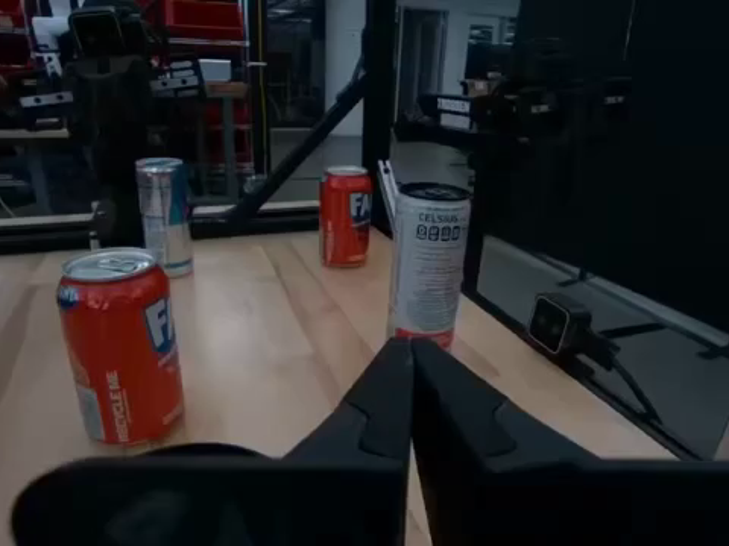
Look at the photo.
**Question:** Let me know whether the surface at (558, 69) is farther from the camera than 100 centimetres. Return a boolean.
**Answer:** false

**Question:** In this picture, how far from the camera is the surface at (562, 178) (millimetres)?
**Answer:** 786

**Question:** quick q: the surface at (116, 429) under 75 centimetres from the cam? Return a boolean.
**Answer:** true

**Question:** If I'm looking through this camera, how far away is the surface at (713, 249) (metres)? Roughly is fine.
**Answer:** 1.88

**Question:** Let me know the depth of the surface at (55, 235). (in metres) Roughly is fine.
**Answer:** 0.68

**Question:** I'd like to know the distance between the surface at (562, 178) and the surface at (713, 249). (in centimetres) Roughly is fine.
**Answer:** 151

